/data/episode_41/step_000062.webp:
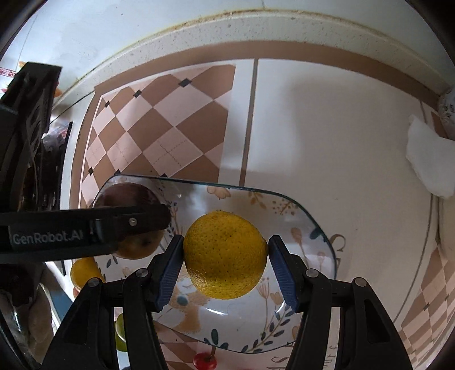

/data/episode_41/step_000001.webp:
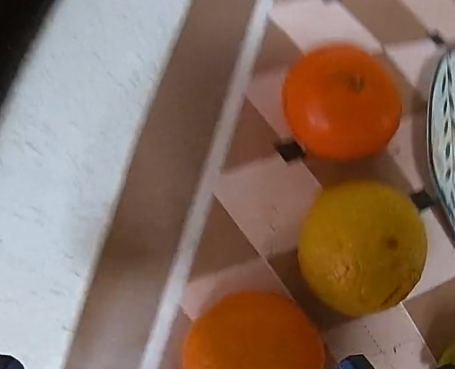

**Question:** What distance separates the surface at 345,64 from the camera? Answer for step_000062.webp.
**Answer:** ~12 cm

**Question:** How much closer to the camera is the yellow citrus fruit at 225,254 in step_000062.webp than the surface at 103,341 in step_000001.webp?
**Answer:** 10 cm

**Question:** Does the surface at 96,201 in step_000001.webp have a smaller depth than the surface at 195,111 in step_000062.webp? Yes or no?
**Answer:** no

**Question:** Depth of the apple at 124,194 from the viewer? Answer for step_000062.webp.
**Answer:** ~13 cm

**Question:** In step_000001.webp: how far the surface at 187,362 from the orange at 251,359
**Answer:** ~3 cm

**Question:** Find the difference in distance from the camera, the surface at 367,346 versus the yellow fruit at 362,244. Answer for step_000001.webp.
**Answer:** ~5 cm

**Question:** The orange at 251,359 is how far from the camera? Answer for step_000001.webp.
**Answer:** ~15 cm

